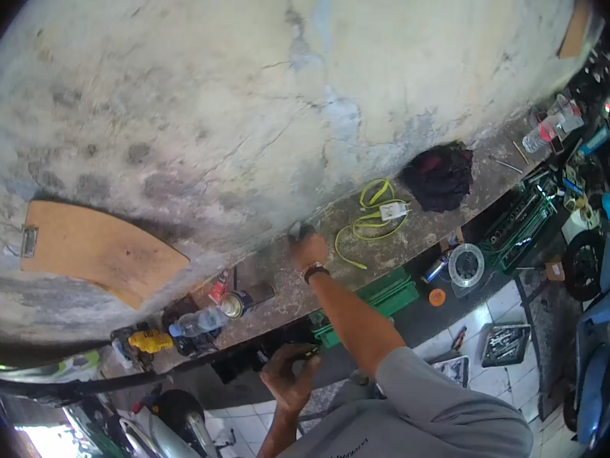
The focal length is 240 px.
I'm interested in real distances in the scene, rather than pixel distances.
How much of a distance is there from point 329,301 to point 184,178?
1.115ft

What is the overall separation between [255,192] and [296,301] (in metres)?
0.359

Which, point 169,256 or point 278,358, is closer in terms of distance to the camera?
point 278,358

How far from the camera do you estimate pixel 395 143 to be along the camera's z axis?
1.462 feet

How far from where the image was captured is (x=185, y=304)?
743 millimetres

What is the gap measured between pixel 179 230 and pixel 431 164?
1.923 feet

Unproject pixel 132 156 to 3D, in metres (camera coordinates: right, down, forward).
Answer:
(-0.213, -0.089, 0.221)

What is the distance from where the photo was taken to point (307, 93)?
0.889 ft

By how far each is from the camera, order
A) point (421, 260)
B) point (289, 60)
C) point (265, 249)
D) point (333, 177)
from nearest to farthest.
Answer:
point (289, 60), point (333, 177), point (265, 249), point (421, 260)

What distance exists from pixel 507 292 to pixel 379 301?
0.963m

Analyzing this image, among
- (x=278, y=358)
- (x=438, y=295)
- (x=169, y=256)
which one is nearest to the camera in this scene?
(x=278, y=358)

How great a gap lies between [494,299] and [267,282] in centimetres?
141.6

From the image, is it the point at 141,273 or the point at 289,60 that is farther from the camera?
the point at 141,273

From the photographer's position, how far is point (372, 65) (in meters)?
0.241

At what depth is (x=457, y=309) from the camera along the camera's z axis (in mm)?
1130

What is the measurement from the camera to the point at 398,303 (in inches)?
42.04

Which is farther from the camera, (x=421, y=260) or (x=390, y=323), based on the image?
(x=421, y=260)

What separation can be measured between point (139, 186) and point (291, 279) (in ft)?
1.607

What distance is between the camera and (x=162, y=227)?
0.387 m

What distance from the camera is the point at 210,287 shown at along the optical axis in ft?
2.408

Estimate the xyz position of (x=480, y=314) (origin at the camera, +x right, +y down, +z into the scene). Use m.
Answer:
(1.098, 0.538, 1.093)

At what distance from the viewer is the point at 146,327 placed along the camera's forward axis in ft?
2.787

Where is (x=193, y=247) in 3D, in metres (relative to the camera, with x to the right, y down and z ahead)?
(-0.262, 0.045, 0.505)
